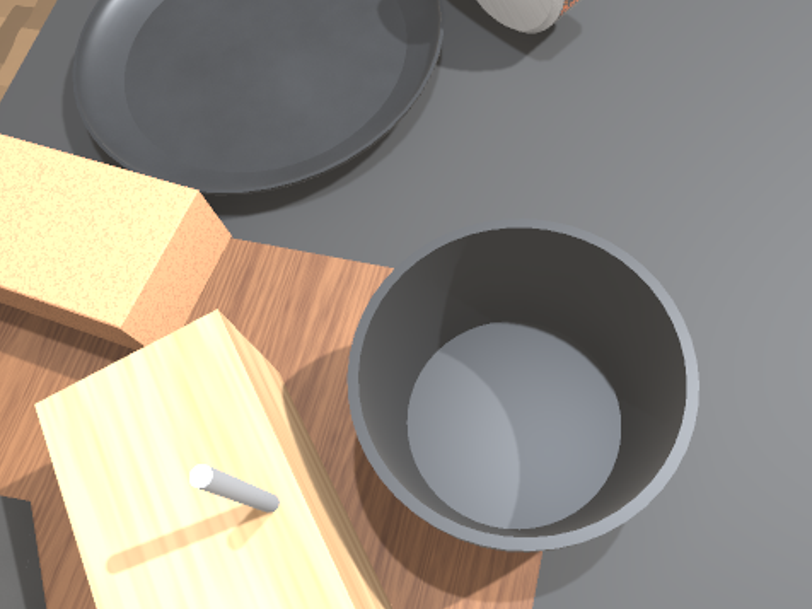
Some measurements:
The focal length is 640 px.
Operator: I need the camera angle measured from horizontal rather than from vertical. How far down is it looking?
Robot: 64 deg
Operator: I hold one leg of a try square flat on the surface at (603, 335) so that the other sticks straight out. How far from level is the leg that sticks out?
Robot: 11 deg
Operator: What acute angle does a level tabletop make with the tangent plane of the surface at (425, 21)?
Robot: 28 deg
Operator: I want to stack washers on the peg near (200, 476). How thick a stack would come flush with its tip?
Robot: 0.056 m
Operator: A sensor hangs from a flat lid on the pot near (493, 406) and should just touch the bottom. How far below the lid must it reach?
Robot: 0.072 m
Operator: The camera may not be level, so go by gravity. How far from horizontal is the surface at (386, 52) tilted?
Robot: 0 deg
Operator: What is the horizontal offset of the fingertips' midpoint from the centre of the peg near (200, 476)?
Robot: 0.071 m
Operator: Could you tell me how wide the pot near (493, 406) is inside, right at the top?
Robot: 0.114 m
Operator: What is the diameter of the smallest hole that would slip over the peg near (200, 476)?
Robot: 0.006 m
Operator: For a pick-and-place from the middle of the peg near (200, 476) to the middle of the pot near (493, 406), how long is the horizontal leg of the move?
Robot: 0.096 m
